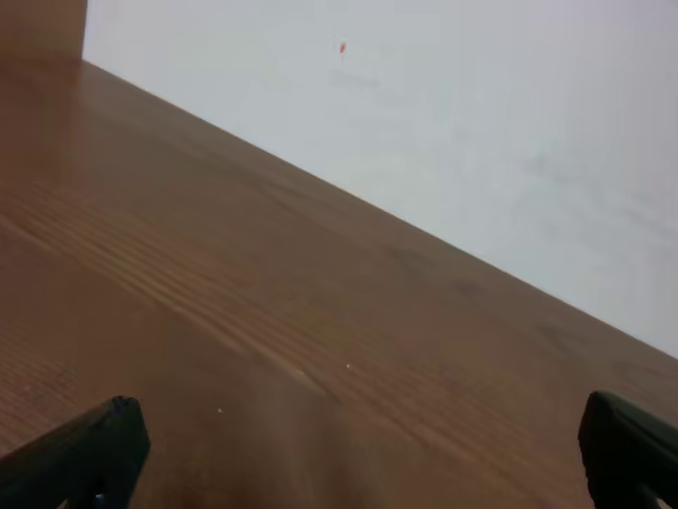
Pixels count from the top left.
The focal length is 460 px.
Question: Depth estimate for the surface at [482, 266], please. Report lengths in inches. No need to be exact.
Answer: 24 inches

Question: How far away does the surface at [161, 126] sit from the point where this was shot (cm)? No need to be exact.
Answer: 58 centimeters

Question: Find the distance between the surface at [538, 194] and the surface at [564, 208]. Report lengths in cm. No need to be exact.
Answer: 4 centimeters

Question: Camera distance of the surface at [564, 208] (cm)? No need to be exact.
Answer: 56 centimeters

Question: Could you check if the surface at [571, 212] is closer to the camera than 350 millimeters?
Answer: no

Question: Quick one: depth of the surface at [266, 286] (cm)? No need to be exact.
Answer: 40 centimeters

